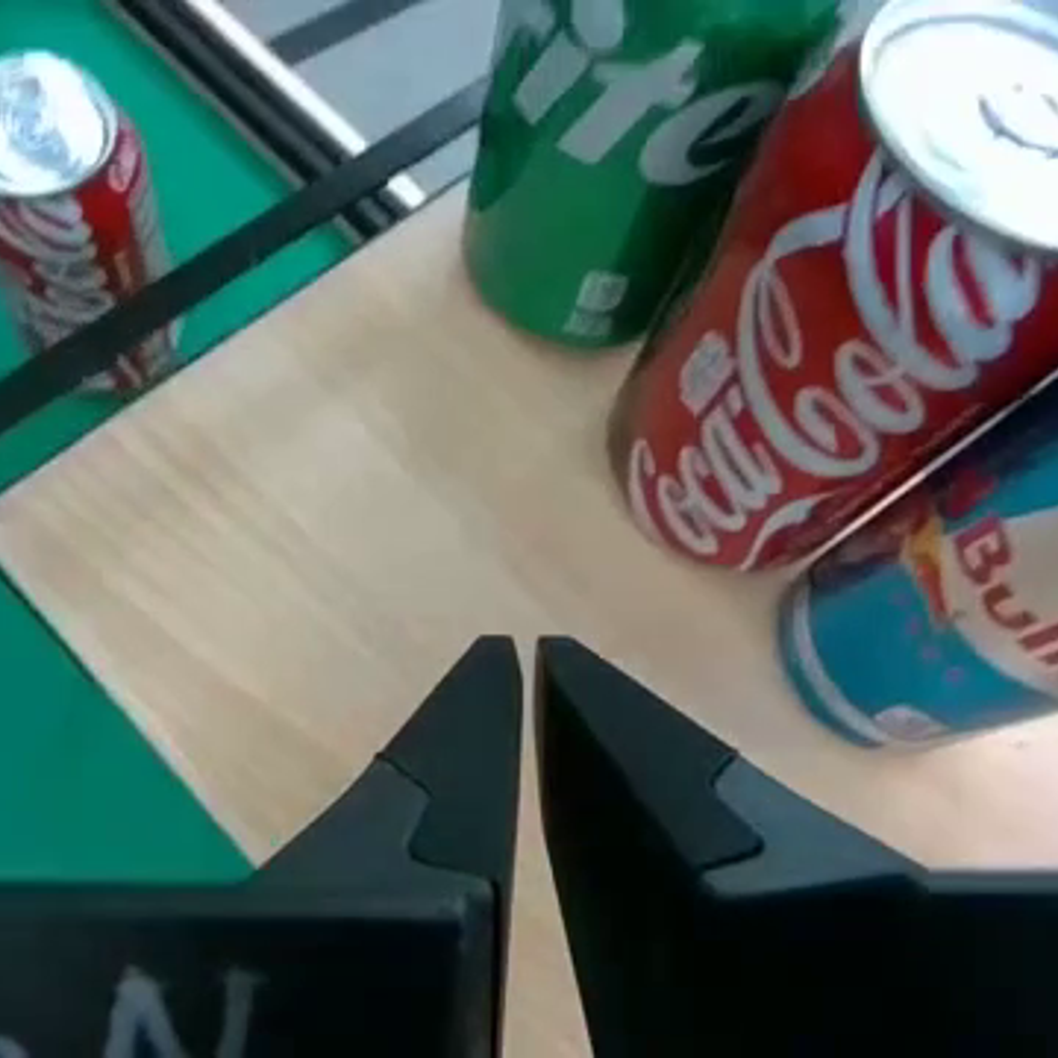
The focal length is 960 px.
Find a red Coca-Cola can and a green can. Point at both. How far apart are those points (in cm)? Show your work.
Red Coca-Cola can: at (977, 163), depth ~ 13.6 cm
Green can: at (639, 83), depth ~ 17.2 cm
Difference across the image ~ 5.0 cm
Depth difference = 17.2 - 13.6 = 3.6 cm
Total distance = sqrt(difference across the image**2 + depth difference**2) = sqrt(5.0**2 + 3.6**2) = 6.2 cm
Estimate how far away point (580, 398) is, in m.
0.26
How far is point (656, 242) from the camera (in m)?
0.21
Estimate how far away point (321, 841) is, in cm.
6.3
